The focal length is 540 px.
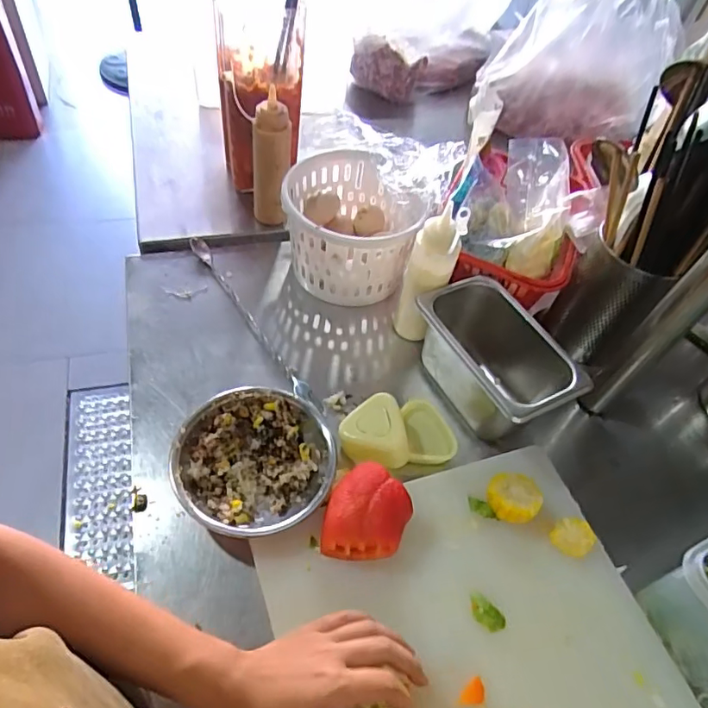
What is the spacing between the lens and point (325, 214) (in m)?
0.698

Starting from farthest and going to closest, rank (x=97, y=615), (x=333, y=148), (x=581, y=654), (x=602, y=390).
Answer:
(x=333, y=148) → (x=602, y=390) → (x=581, y=654) → (x=97, y=615)

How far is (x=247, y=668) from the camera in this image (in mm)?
366

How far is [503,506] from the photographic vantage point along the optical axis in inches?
19.45

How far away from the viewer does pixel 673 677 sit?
17.63 inches

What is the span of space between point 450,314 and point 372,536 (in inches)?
10.31

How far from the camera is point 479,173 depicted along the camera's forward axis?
0.648 metres

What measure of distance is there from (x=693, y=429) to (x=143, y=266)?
27.73 inches

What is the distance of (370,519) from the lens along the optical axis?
0.453m

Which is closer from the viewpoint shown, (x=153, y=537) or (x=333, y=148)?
(x=153, y=537)

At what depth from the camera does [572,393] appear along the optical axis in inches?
20.61

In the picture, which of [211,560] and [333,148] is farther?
[333,148]

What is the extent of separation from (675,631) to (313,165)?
60.4 centimetres

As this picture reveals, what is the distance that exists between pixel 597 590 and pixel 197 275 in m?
0.536

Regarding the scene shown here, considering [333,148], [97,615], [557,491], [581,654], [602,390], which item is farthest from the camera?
[333,148]

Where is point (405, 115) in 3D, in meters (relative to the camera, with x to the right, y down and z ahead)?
(0.090, -0.422, 0.976)

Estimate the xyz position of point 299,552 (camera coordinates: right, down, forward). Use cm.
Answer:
(-4.9, 17.8, 47.5)

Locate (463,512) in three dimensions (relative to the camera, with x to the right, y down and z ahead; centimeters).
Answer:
(10.2, 14.9, 50.6)

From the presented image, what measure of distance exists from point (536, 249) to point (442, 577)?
38.8cm

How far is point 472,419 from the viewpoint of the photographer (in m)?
0.577

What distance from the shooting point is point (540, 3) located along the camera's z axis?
2.958 feet

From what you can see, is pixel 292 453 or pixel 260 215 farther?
pixel 260 215

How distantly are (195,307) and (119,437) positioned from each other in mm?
821
